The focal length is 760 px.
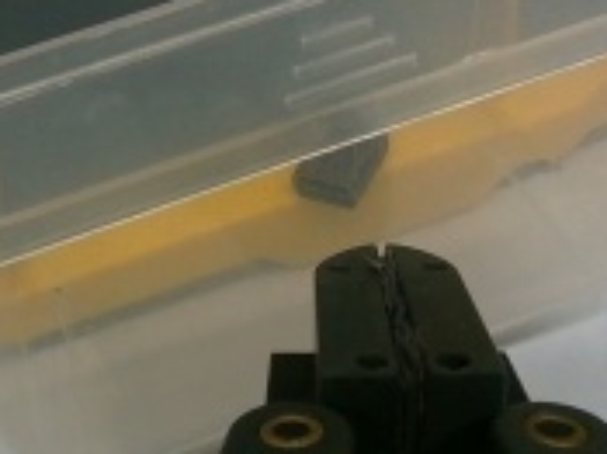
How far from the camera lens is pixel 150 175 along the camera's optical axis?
0.094 m

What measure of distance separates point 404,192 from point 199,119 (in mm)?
31

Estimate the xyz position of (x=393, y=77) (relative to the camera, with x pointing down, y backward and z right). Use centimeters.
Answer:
(-1.9, -9.7, 1.1)

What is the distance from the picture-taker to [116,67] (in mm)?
83

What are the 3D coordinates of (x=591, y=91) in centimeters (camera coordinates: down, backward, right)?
(-2.1, -12.1, 4.6)

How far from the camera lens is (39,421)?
0.130 metres

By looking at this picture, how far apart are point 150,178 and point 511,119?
0.191 feet

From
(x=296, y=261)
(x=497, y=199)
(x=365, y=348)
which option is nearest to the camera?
(x=365, y=348)

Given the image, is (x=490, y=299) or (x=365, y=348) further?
(x=490, y=299)

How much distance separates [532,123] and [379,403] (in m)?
0.064

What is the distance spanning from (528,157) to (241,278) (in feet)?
0.171

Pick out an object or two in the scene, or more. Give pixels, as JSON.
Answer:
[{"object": "clear plastic drawer", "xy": [234, 133]}]

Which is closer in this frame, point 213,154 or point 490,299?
point 213,154

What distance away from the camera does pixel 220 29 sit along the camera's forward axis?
0.277 ft

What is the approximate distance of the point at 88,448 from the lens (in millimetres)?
141

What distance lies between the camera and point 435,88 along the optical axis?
0.100 m

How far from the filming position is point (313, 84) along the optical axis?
3.66 inches

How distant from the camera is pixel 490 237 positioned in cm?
13.4
